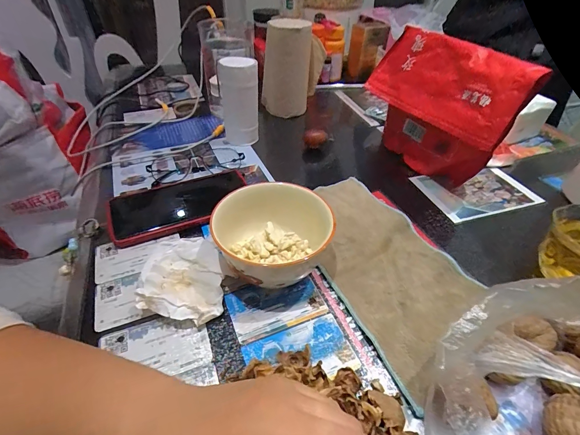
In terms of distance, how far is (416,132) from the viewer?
0.459m

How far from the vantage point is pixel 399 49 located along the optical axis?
46.9 cm

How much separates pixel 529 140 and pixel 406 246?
1.313 feet

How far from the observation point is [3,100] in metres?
0.530

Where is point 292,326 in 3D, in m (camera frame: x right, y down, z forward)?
(0.002, 0.099, 0.289)

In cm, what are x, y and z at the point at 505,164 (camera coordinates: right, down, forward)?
(33.3, -8.2, 49.2)

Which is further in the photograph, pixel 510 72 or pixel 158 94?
pixel 158 94

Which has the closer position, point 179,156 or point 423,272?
point 423,272

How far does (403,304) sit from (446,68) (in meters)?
0.310

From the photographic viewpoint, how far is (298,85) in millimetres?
588

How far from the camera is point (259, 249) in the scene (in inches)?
13.00

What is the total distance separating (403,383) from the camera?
9.91 inches

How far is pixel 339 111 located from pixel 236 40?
1.066 ft

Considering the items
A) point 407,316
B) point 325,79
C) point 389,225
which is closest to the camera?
point 407,316

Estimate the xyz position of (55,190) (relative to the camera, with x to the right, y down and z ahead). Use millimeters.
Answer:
(-467, -54, 635)

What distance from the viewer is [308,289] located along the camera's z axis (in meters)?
0.319

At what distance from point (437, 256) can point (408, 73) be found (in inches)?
10.75

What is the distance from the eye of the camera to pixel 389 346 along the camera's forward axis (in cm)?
27.3

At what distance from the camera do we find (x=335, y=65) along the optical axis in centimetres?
72.1

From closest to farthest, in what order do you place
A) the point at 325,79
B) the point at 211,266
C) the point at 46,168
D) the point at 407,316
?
the point at 407,316 → the point at 211,266 → the point at 46,168 → the point at 325,79

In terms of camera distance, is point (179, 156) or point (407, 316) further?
point (179, 156)

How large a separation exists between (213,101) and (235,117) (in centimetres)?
12.2

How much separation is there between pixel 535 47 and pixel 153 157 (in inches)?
34.34
